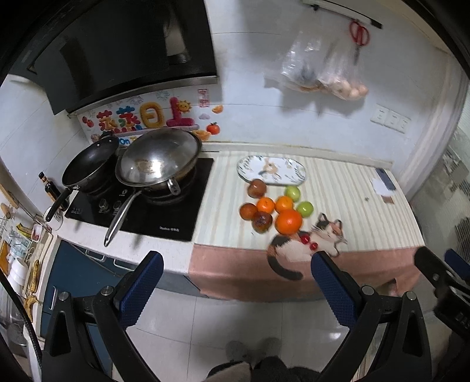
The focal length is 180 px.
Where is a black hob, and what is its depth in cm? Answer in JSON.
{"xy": [150, 218], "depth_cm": 57.5}
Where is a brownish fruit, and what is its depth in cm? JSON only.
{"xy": [261, 222], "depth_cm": 50.8}
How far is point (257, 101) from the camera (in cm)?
61.9
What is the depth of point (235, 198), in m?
0.631
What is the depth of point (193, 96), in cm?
62.0
